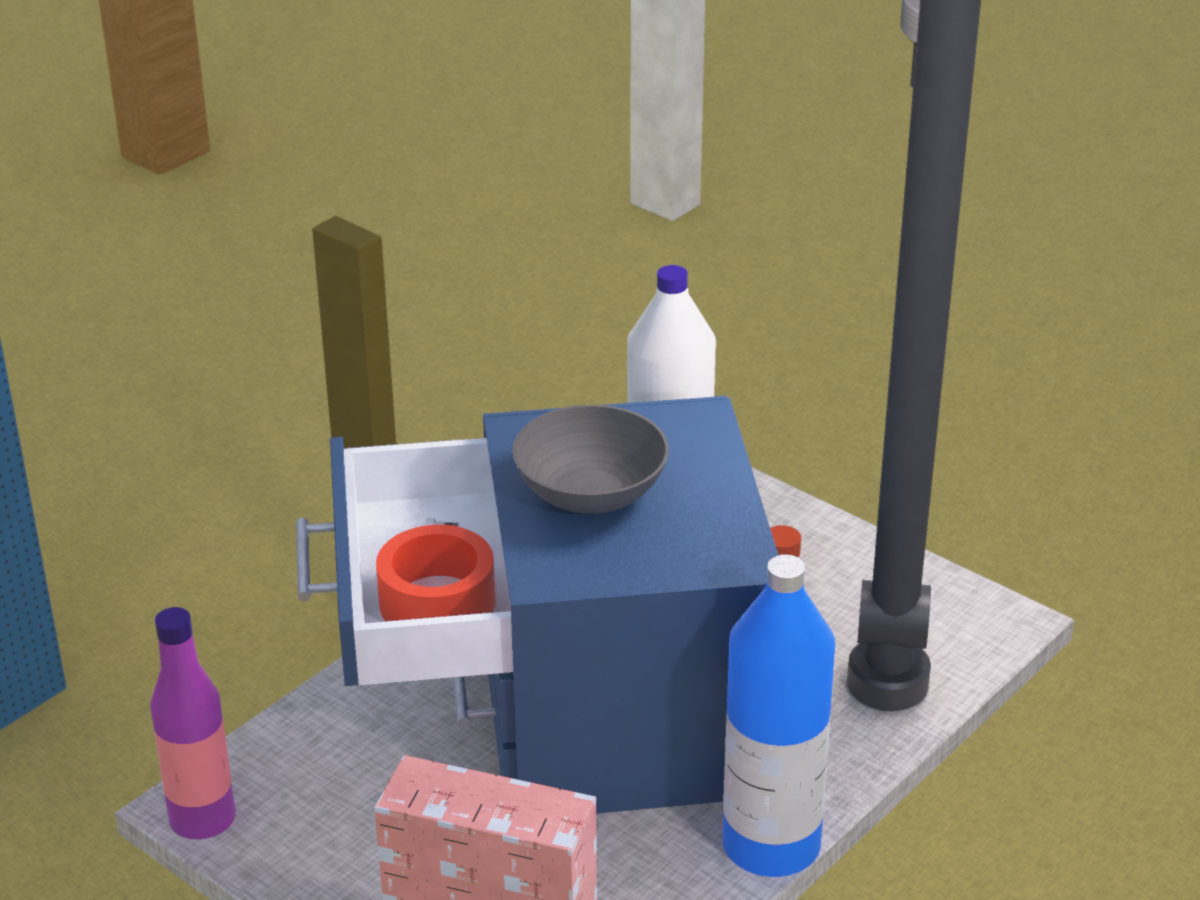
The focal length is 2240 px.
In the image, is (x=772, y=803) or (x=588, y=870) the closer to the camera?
(x=588, y=870)

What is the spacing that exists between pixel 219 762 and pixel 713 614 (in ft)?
1.49

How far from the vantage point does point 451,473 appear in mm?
2124

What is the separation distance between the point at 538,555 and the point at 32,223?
9.881 feet

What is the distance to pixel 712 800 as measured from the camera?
2.04 metres

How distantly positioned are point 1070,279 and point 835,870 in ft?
5.63

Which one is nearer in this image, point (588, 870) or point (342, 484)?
point (588, 870)

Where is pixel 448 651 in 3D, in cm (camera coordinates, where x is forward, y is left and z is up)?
(191.2, 12.9, -17.2)

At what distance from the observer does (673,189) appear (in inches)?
181.64

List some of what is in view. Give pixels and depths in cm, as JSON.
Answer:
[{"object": "bottle", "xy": [190, 734], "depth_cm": 193.4}]

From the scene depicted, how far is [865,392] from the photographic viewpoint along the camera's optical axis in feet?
13.57

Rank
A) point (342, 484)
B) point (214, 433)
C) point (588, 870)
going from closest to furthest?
point (588, 870) < point (342, 484) < point (214, 433)

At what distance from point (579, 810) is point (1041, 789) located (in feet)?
5.62

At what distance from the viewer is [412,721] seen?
6.994 feet

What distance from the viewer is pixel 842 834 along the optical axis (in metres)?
2.01

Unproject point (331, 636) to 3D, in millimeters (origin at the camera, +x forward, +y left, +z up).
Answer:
(3574, 428, -297)

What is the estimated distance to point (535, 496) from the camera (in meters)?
2.00

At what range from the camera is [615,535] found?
1957 millimetres
